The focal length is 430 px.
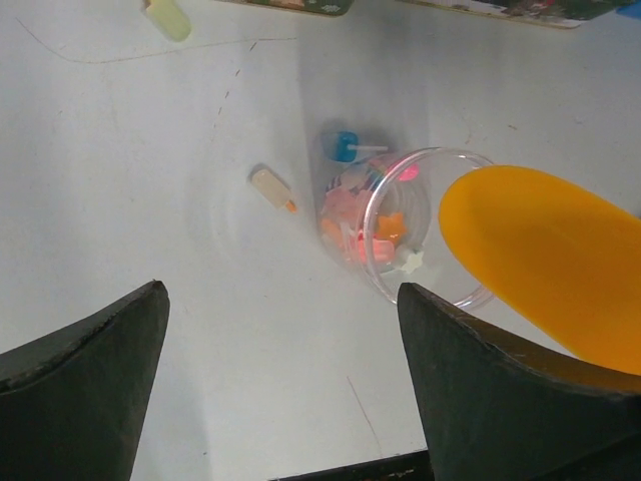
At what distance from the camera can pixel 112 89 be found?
25.5 cm

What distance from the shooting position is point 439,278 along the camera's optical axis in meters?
0.32

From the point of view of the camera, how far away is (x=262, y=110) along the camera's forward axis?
10.98 inches

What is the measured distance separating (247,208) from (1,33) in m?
0.18

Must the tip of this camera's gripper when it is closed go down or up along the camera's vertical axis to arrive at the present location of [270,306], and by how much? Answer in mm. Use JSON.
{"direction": "down", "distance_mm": 28}

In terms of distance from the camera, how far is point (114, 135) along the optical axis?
0.26 meters

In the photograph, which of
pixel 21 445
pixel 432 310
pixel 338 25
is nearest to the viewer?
pixel 21 445

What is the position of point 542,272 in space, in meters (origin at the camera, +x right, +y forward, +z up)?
(0.097, 0.196, -0.014)

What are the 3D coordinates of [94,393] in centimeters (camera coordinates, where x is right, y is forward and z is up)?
(-4.9, 9.0, -3.3)

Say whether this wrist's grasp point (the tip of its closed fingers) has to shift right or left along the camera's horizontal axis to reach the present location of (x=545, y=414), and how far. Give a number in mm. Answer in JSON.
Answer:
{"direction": "right", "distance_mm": 49}

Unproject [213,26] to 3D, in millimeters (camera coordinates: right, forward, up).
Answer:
(-67, 265, 134)

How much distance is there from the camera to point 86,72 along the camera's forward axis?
0.821 feet

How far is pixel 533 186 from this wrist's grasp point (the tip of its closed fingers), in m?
0.13

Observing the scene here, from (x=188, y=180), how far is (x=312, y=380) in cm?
16.6

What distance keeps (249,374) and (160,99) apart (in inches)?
7.62

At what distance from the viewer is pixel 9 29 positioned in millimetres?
237

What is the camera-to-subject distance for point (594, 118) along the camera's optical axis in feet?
1.11

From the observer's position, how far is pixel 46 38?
0.24m

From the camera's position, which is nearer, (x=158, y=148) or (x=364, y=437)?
(x=158, y=148)

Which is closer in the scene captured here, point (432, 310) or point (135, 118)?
point (432, 310)

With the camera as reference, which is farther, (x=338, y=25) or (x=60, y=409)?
(x=338, y=25)

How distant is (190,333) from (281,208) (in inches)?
4.13

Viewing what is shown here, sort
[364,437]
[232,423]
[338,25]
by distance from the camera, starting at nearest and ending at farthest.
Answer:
[338,25] → [232,423] → [364,437]

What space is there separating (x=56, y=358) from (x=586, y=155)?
1.224 feet

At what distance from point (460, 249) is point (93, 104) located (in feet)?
0.75

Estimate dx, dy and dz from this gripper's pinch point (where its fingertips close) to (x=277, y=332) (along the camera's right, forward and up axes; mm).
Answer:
(-16, 153, -46)

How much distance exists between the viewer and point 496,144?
1.054 ft
